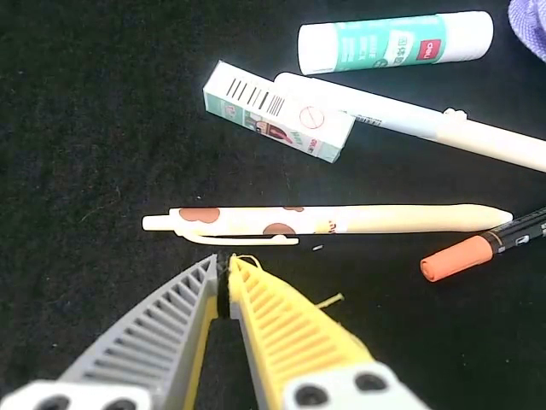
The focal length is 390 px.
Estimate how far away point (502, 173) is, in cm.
17.0
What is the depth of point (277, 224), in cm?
15.4
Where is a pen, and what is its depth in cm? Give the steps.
Position in the image: (341, 219)
Edge pixels: (142, 227), (510, 222)
Apparent size = sqrt((510 - 142)^2 + (227 - 222)^2) = 368 px
True size: about 15.1 cm
Distance = focal length * true size / apparent size = 390 * 15.1 / 368 = 16.0 cm
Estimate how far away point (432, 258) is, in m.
0.155
